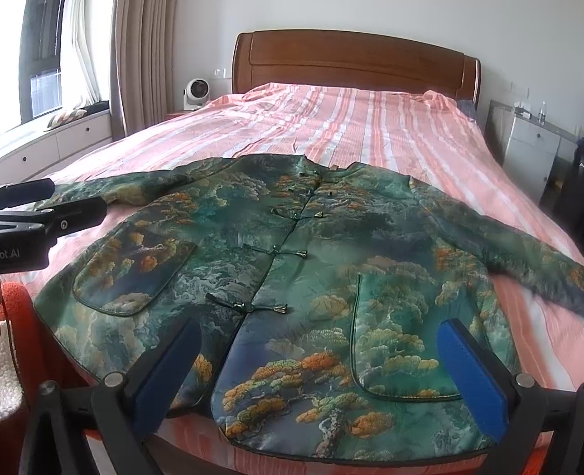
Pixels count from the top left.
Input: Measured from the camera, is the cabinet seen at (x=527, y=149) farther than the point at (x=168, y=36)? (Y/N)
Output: N.
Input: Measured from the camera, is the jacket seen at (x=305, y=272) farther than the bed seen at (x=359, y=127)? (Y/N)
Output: N.
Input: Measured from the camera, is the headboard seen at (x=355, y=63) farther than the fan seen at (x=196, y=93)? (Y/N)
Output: N.
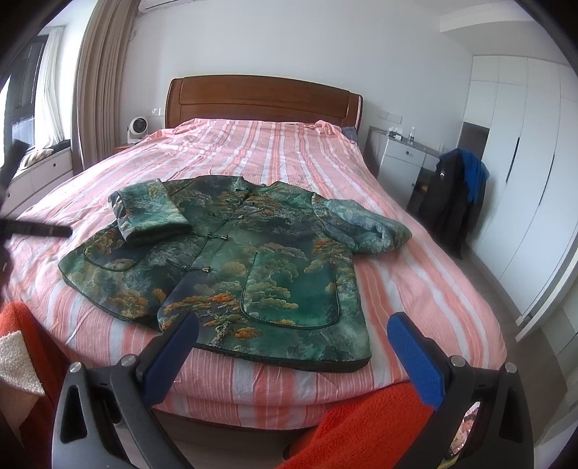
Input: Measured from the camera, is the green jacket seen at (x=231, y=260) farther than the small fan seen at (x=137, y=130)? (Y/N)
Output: N.
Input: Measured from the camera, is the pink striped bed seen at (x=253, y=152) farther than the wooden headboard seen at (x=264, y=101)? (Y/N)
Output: N.
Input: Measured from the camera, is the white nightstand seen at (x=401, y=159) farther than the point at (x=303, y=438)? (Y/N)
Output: Y.
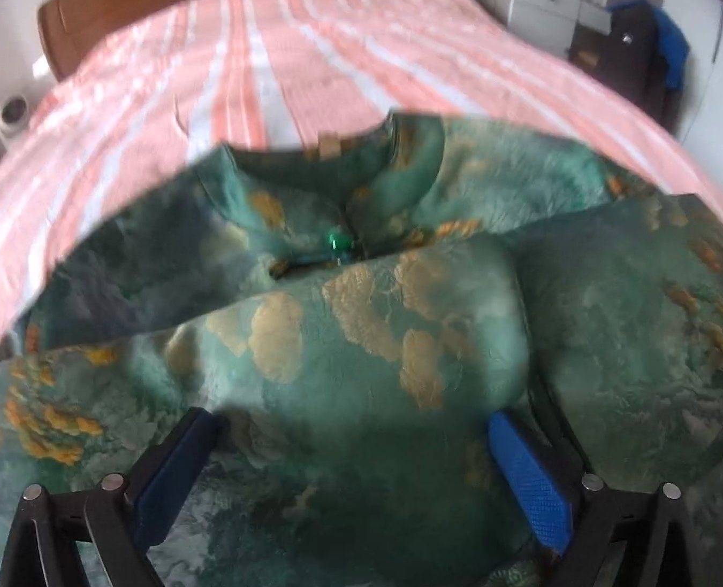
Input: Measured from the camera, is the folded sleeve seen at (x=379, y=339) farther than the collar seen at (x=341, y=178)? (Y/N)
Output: N.
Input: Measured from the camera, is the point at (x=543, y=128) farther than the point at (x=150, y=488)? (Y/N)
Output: Y.
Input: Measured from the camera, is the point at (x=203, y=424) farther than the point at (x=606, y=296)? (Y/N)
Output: N.
